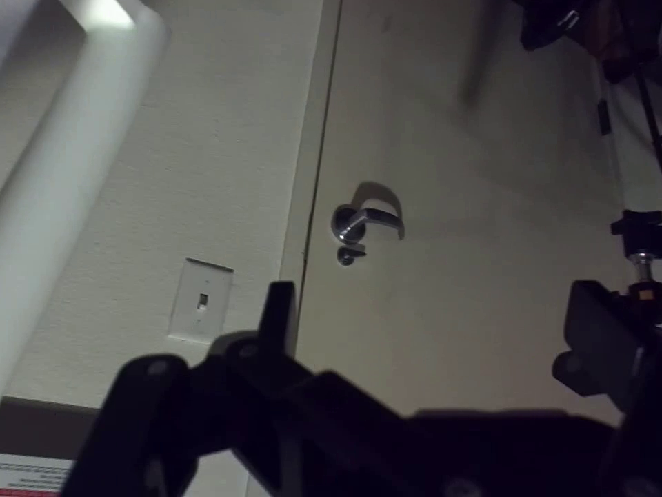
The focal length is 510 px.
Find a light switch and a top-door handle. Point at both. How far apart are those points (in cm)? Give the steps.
Light switch: pixel (206, 278), depth ~ 76.3 cm
Top-door handle: pixel (353, 218), depth ~ 92.9 cm
Difference across the image ~ 24.7 cm
Depth difference = 92.9 - 76.3 = 16.6 cm
Total distance = sqrt(difference across the image**2 + depth difference**2) = sqrt(24.7**2 + 16.6**2) = 29.8 cm
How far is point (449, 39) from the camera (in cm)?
134.3
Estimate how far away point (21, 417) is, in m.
0.60
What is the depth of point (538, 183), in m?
1.34
